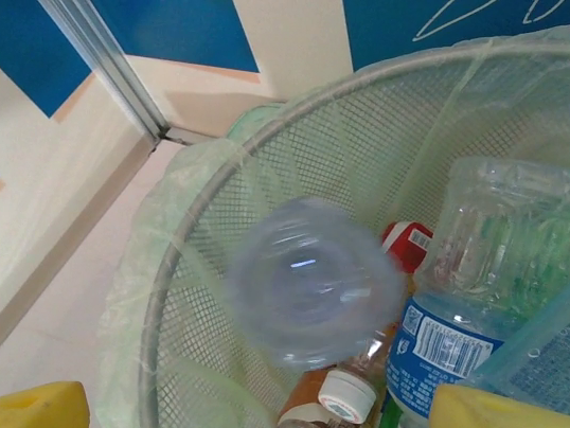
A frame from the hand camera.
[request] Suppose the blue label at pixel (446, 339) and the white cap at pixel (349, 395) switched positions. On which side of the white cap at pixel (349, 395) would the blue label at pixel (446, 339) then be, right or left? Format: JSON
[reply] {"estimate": "left"}
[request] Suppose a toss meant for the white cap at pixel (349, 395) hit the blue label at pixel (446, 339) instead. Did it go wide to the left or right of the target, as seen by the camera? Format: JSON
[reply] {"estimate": "right"}
